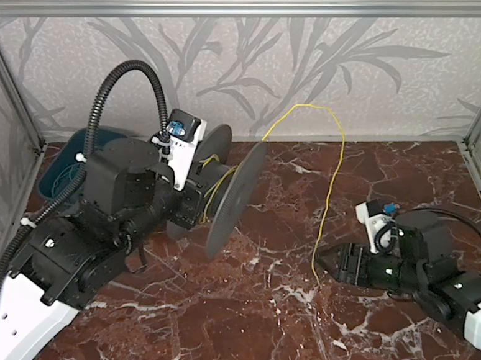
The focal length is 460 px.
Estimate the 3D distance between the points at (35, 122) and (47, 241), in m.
0.879
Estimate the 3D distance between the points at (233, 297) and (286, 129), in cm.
51.4
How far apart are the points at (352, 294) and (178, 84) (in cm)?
64.5
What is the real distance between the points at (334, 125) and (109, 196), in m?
0.918
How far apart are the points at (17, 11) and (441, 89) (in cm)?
101.5
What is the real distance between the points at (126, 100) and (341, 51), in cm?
55.3
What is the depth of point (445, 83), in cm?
115.3
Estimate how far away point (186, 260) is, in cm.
100.7
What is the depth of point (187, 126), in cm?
52.8
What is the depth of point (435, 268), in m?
0.632
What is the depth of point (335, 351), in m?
0.881
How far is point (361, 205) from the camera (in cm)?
77.9
